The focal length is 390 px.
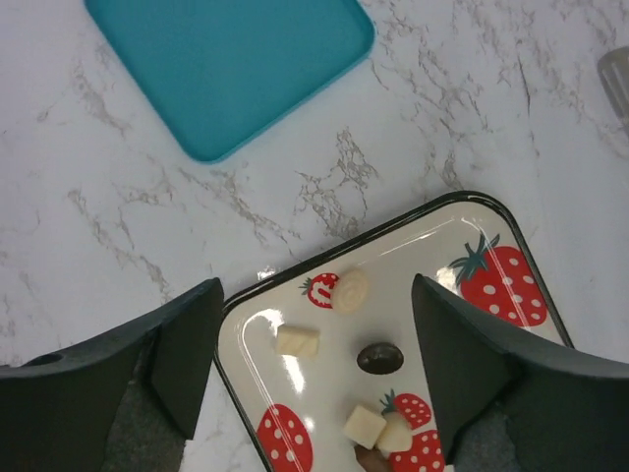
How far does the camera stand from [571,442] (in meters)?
0.059

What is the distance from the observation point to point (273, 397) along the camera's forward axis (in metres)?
0.324

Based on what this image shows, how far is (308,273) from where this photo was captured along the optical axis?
0.315 meters

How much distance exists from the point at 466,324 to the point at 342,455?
28.3cm

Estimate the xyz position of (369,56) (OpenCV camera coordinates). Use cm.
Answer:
(4.0, -15.0, 31.8)

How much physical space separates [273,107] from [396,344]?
0.222m

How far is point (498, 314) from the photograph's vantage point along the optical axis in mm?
316

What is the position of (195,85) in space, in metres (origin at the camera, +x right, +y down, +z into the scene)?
(-0.106, -0.128, 0.323)

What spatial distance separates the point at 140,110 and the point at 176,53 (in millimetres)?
57

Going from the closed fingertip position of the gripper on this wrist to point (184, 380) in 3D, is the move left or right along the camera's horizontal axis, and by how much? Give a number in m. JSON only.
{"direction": "left", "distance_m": 0.035}

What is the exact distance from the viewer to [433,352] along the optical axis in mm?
120

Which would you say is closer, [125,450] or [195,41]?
[125,450]

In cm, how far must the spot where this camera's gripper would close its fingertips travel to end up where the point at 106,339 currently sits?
7.8

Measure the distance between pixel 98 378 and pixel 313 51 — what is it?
1.023ft

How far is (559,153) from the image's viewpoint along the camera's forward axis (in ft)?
1.030

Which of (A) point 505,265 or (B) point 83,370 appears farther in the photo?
(A) point 505,265

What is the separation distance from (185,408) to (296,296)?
21.6 cm

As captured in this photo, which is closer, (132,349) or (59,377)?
(59,377)

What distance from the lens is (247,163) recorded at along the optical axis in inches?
12.76

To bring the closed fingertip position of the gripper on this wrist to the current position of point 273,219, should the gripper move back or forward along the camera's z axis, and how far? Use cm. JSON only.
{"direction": "forward", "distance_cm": 17.5}

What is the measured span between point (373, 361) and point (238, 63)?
0.267 metres

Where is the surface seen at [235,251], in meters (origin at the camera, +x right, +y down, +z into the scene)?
(-0.072, 0.012, 0.326)

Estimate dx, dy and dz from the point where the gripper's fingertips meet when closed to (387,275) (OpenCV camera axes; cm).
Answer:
(5.7, 1.3, 16.8)

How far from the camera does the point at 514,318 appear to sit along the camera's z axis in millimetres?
316

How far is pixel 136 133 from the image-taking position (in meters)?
0.327

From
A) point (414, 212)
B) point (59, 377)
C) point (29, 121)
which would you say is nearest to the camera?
point (59, 377)

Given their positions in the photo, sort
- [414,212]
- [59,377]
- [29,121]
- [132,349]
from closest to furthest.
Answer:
[59,377]
[132,349]
[414,212]
[29,121]
